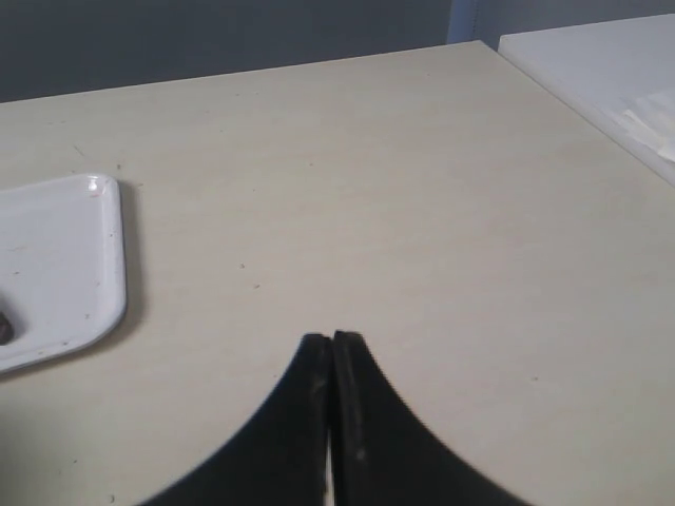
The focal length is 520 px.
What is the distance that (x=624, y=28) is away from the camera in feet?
2.147

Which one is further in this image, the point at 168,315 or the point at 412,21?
the point at 412,21

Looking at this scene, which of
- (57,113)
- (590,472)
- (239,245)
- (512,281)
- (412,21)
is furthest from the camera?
(412,21)

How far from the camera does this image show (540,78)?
57.8 centimetres

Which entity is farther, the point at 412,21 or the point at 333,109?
the point at 412,21

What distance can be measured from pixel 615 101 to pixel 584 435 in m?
0.370

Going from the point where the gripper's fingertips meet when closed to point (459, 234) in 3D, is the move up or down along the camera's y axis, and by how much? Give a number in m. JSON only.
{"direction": "up", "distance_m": 0.029}

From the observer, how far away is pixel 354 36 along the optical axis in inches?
35.15

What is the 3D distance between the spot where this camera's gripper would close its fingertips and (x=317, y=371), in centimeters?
2.6

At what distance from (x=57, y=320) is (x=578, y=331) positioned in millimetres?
326

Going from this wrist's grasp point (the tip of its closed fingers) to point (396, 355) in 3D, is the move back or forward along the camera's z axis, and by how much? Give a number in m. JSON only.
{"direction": "forward", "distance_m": 0.187}

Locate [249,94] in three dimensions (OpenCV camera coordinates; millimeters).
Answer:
(-97, -152, 579)

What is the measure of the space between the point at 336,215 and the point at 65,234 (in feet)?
0.683

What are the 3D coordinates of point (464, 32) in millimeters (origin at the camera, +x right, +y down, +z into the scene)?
(236, -366, 962)

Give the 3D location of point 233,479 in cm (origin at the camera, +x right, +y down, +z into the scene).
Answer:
(-1.2, 3.0, 6.4)

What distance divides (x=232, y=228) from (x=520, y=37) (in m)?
0.459

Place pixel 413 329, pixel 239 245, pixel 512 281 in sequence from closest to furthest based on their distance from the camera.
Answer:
pixel 413 329 < pixel 512 281 < pixel 239 245

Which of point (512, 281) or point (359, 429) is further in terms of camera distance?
point (512, 281)

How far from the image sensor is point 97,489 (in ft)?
0.837

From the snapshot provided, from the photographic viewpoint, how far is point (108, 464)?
0.265m

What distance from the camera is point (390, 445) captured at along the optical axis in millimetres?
73

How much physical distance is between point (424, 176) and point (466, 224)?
0.069 m

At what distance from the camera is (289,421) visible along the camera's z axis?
0.260 feet

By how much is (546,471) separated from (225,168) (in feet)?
1.117

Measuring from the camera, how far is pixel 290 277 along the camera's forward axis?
1.178 ft

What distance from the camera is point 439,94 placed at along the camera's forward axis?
56.3cm

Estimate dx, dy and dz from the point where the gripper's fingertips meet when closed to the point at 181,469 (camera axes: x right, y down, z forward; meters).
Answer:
(-0.076, 0.087, 0.141)
